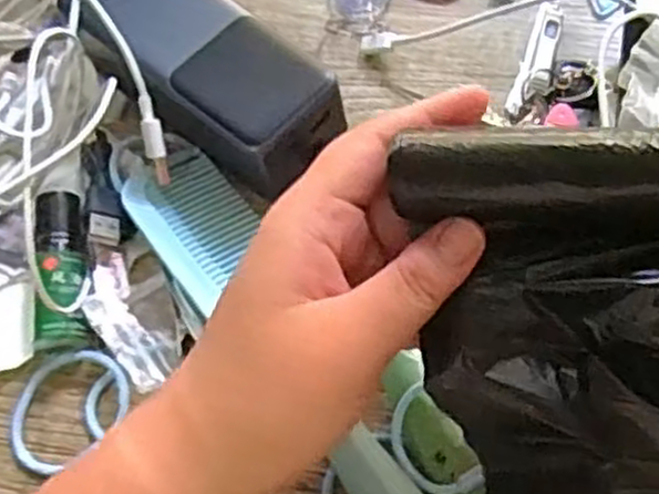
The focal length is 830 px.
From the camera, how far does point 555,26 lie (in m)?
0.398

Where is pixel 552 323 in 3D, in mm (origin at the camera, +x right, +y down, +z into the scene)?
(73, 25, 262)

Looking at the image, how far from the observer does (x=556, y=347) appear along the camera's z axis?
0.864 feet

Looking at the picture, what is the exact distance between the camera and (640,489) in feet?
0.882

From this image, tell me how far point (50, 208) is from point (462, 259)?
20.7 cm

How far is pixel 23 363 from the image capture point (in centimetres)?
37.4

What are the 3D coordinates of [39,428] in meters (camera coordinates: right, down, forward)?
(-0.112, 0.072, 0.369)

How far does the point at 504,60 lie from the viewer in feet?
1.353

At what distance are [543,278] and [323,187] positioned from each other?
75mm

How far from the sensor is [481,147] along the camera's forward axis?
0.248m

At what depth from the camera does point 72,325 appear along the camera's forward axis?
0.365 meters

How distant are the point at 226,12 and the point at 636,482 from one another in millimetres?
261

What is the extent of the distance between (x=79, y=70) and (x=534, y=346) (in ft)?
0.784

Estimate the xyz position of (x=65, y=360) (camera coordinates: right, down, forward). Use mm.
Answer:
(-103, 46, 371)

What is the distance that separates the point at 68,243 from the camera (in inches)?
15.10

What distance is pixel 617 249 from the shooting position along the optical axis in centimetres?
25.2

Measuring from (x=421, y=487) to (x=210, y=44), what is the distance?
20.7 centimetres
